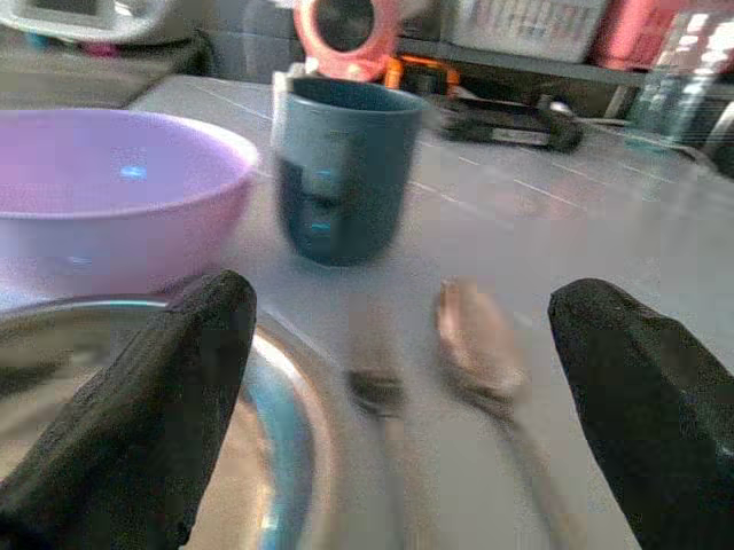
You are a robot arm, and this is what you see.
What's the camera's distance to the blurred fork at (377, 401)?

188 millimeters

Camera-to-point (176, 218) range?

178 millimeters

Please verify whether the lens is less than 500 millimeters from point (653, 277). Reply YES or NO.

YES

How far is point (38, 319) from me, looking through this camera?

165 millimeters

Need depth of point (164, 513) from the camera.

64 millimeters

